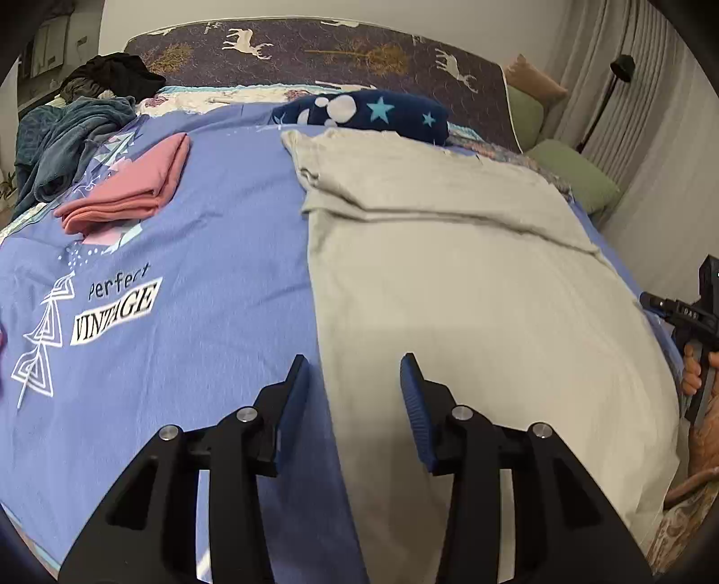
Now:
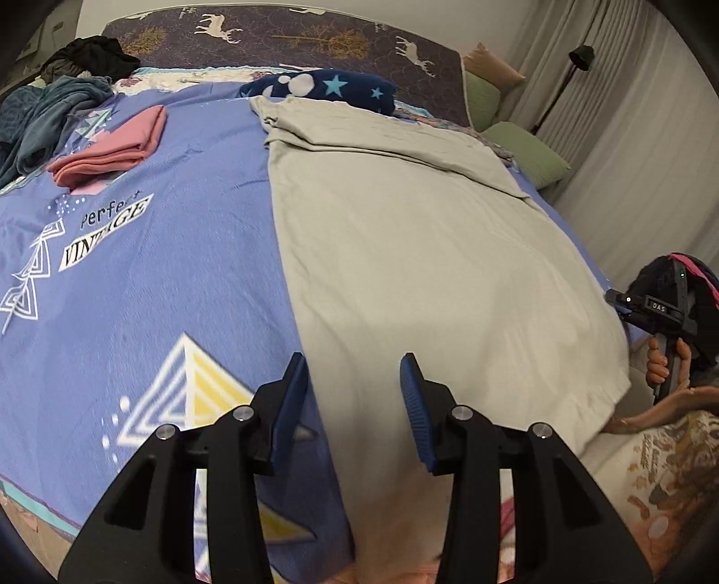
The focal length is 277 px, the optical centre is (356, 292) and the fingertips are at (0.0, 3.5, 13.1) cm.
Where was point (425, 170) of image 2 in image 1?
[499, 236]
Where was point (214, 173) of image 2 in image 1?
[236, 263]
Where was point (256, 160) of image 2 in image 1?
[291, 242]
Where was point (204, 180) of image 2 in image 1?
[222, 277]
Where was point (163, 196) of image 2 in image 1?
[172, 292]
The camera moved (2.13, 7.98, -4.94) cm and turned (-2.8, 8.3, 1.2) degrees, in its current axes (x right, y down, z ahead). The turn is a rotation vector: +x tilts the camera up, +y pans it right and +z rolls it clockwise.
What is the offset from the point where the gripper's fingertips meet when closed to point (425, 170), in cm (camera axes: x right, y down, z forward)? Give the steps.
Same point in image 1: (499, 236)
Lens distortion: too large to triangulate
Estimated depth ≈ 29.8 cm
Right of the camera ≈ 8.1 cm
Down from the camera ≈ -14.4 cm
From the fingertips = (right, down, depth) - fingertips = (8.1, -14.4, 29.8) - (0.0, 3.5, 13.1) = (8.1, -17.9, 16.7) cm
Is that point where the fingertips would close? no
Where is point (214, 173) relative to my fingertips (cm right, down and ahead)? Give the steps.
Same point in image 1: (236, 263)
Lens distortion: too large to triangulate
Estimated depth ≈ 20.5 cm
Right of the camera ≈ -12.5 cm
Down from the camera ≈ -10.5 cm
From the fingertips = (right, down, depth) - fingertips = (-12.5, -10.5, 20.5) - (0.0, 3.5, 13.1) = (-12.5, -14.0, 7.4) cm
Is that point where the fingertips would close? no
